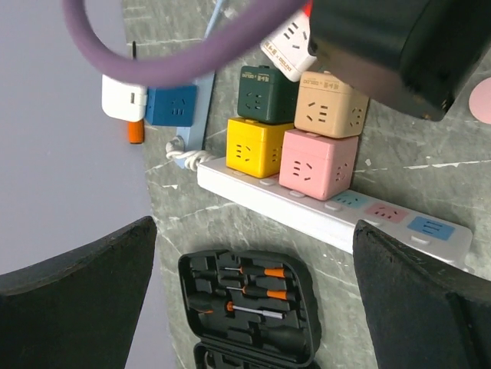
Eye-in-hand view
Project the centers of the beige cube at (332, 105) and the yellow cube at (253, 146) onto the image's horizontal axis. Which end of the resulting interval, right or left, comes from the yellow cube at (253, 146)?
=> left
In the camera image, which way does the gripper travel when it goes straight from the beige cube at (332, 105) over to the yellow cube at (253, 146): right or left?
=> left
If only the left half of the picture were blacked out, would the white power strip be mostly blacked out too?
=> no
